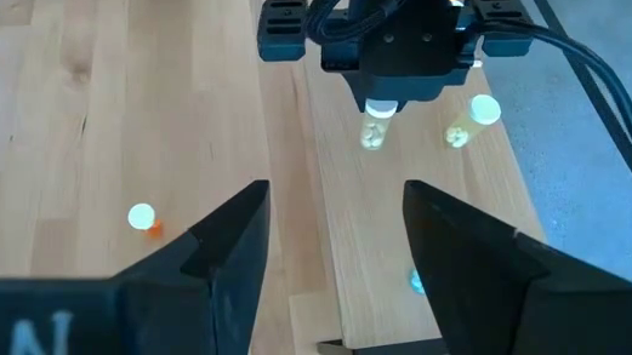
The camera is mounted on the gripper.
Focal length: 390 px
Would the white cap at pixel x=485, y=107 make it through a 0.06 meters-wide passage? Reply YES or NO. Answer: YES
